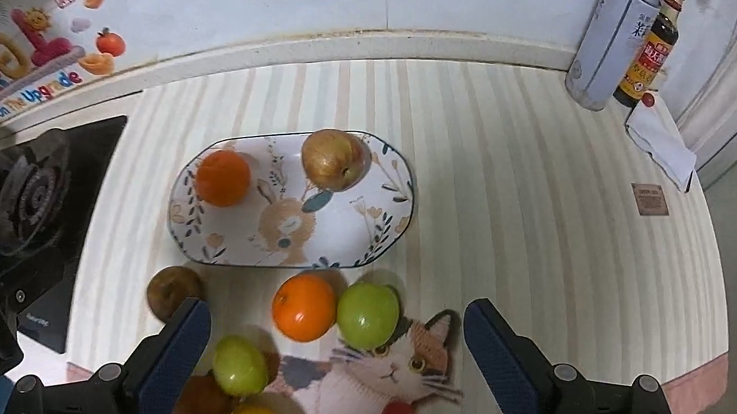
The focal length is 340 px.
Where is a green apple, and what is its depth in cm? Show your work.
Position in the image: (366, 306)
Opposite edges: (337, 311), (397, 321)
Span in the image = √((397 − 337)² + (321 − 311)²) = 61 px
Real span ≈ 5.3 cm
Depth = focal length × real span ÷ span in the image = 340 × 5.3 ÷ 61 = 29.5 cm
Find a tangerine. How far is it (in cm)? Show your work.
Position in the image: (224, 174)
Opposite edges: (212, 204), (234, 151)
Span in the image = √((234 − 212)² + (204 − 151)²) = 57 px
Real span ≈ 6.2 cm
Depth = focal length × real span ÷ span in the image = 340 × 6.2 ÷ 57 = 37.0 cm
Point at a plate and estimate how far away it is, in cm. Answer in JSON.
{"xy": [284, 223], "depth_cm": 36.0}
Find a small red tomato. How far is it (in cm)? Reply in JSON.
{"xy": [109, 43], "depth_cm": 41.6}
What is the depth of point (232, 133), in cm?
43.3
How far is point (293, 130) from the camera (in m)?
0.420
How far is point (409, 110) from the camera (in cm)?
41.2
